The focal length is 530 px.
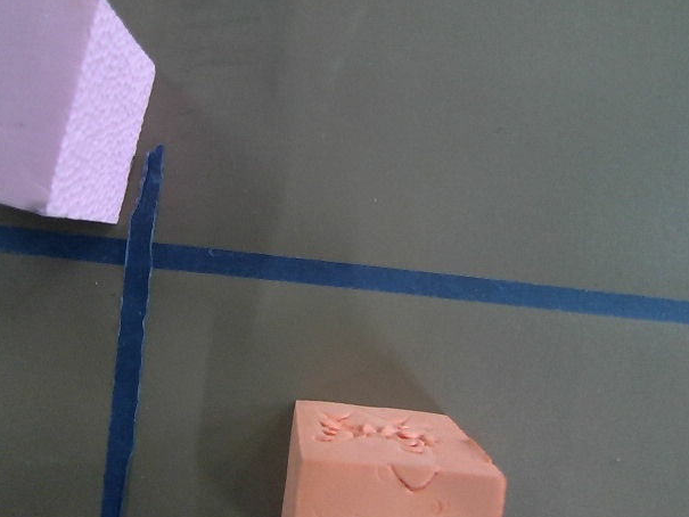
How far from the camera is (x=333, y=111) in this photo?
0.204 metres

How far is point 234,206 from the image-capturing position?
0.658ft

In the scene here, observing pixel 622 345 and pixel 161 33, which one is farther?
pixel 622 345

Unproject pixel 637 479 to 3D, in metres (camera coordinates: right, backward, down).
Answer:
(0.124, -0.222, 0.094)

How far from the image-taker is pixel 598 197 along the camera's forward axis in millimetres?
217

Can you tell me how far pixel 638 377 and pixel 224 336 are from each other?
0.171m

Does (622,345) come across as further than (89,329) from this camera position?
Yes

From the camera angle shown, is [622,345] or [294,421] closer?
[294,421]

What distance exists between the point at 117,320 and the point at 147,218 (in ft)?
0.131

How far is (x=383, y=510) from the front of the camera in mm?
149

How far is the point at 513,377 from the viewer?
0.215m

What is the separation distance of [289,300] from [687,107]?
7.18 inches

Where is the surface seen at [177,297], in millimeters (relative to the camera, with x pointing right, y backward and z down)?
(-63, -199, 15)

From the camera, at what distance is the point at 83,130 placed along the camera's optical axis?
0.146 m

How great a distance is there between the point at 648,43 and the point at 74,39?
21.3 cm

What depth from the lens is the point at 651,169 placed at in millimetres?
219

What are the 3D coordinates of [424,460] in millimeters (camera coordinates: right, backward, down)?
(24, -157, 60)

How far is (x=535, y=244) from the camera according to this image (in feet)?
0.704

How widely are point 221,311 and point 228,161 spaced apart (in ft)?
0.187

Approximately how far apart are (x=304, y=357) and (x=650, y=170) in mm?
161

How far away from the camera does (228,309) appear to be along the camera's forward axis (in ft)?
0.661
